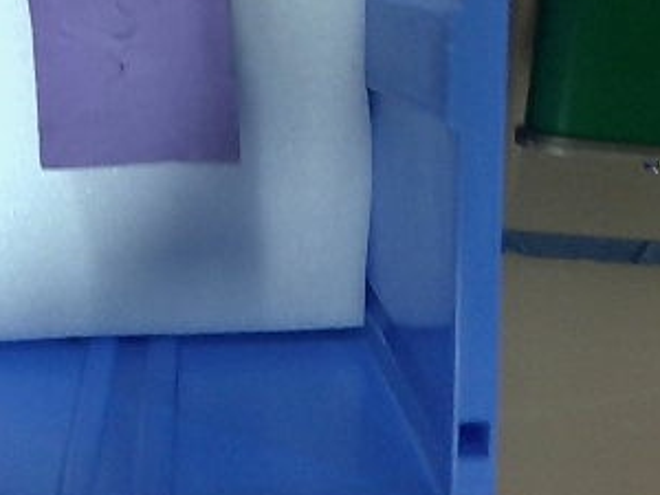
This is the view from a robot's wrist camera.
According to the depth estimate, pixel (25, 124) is 0.343 metres from the camera.
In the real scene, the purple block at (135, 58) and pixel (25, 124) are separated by 0.074 metres, point to point.
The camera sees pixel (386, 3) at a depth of 0.323 metres.
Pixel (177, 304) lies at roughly 0.367 metres from the camera.
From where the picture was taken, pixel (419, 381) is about 0.312 metres away.
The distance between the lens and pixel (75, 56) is 0.287 metres.
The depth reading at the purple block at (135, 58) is 0.289 metres.
